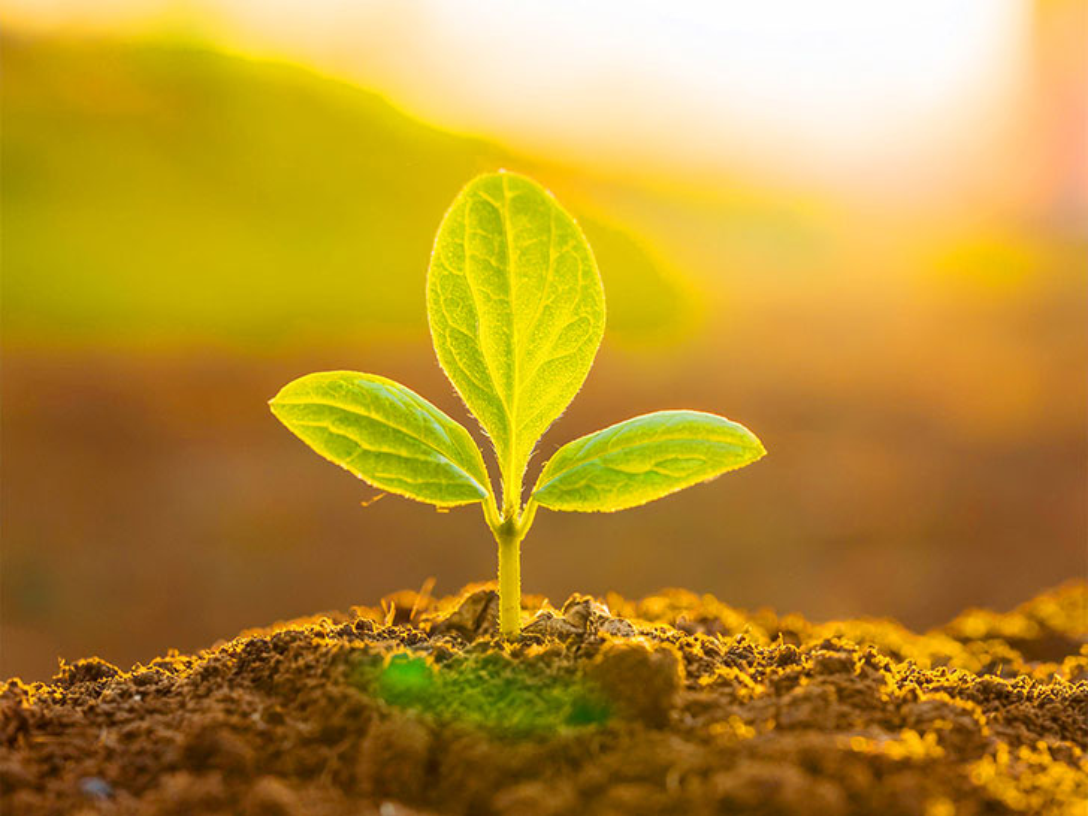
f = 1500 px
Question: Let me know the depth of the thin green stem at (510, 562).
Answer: Looks like 0.212 m.

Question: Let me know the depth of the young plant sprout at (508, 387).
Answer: Looks like 0.216 m.

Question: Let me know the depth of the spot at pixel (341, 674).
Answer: Looks like 0.195 m.

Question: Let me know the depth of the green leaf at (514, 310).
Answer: Looks like 0.211 m.

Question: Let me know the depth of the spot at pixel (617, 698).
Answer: Looks like 0.186 m.

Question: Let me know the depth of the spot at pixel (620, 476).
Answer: Looks like 0.207 m.

